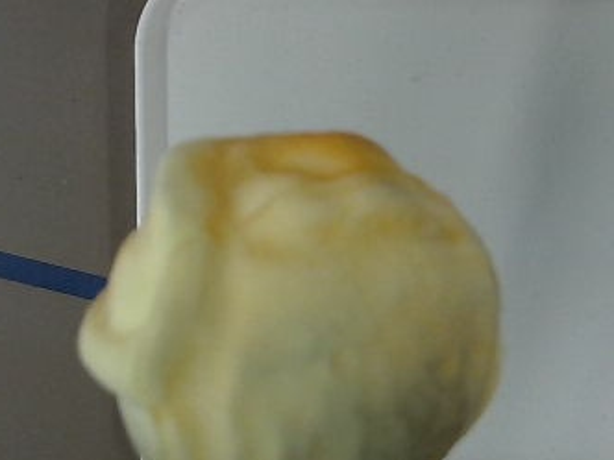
Query: How far from the camera would you say the spot at <526, 119> is, in m? Format: JSON
Result: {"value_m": 0.323}
Query: How far from the camera would you say the spot at <481, 145> is, in m? Format: JSON
Result: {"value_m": 0.323}
Query: How far from the camera would you say the spot at <222, 440> is, in m? Format: JSON
Result: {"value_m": 0.115}
Query: How far from the camera would you say the spot at <307, 198> is, in m? Format: JSON
Result: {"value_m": 0.126}
Query: How far from the camera would you say the spot at <502, 357> is, in m? Format: JSON
Result: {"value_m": 0.348}
